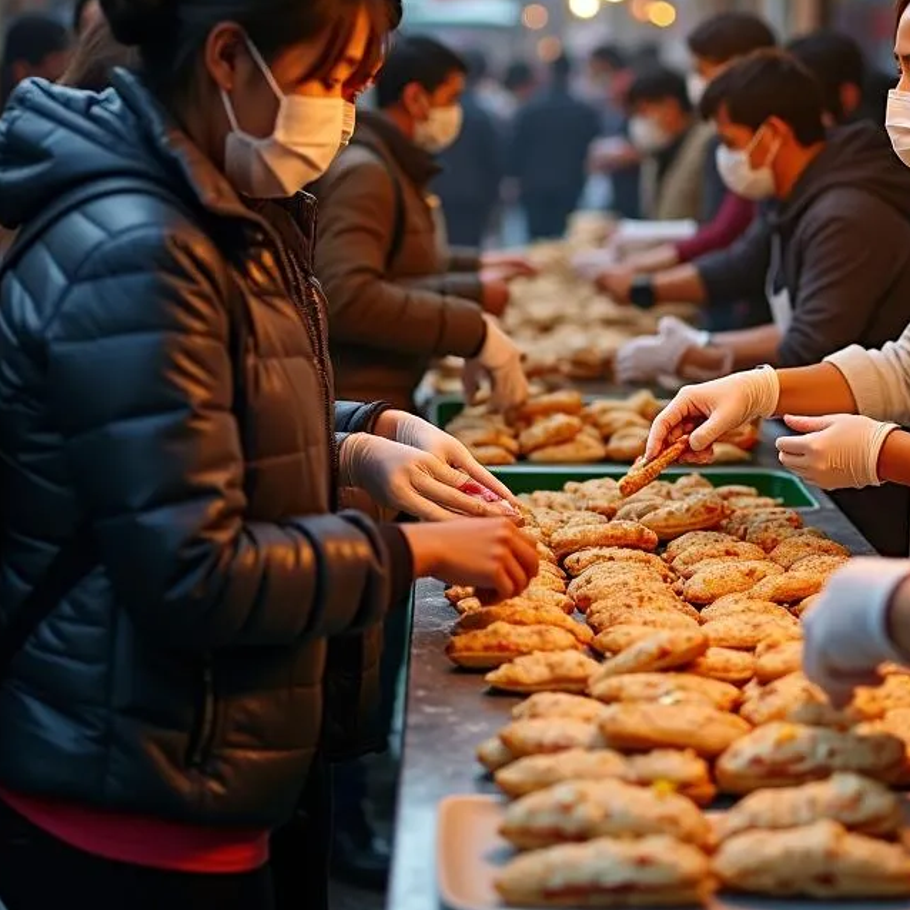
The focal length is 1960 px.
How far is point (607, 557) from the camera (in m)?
4.051
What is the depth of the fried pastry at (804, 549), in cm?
405.5
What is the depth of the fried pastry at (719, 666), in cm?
328.1
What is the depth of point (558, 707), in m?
3.037
